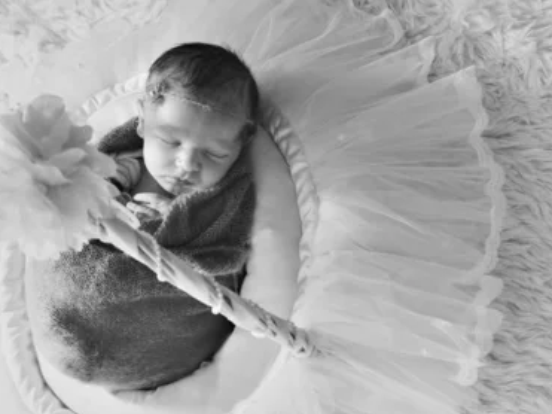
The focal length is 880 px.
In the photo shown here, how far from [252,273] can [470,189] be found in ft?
0.99

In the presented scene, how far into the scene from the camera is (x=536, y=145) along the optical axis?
1176 mm

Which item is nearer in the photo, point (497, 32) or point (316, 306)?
point (316, 306)

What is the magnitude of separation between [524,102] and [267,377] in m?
0.51

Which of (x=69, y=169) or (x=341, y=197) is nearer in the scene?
(x=69, y=169)

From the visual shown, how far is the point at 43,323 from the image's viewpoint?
1.03m

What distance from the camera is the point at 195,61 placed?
1.01 metres

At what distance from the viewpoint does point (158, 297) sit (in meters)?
1.00

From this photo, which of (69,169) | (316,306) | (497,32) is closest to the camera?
(69,169)

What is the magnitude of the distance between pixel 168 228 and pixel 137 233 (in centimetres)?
27

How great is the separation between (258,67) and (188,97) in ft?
0.57

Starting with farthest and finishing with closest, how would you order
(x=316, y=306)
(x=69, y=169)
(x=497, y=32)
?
(x=497, y=32), (x=316, y=306), (x=69, y=169)

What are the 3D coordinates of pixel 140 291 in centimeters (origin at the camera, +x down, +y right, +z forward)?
(10, -15, 99)

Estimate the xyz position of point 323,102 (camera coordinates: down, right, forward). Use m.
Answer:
(-0.13, 0.06, 1.10)

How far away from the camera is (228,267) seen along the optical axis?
1.04 metres

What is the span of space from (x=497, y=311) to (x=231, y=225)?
13.5 inches

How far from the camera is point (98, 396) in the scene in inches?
42.6

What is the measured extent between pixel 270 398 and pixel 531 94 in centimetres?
53

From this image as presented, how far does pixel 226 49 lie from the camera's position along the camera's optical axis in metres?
1.08

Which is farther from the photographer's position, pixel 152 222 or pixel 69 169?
pixel 152 222

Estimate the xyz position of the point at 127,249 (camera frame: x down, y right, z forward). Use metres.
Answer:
(0.04, -0.13, 0.75)

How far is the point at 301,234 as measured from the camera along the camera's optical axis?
41.6 inches

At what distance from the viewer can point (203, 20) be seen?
118cm
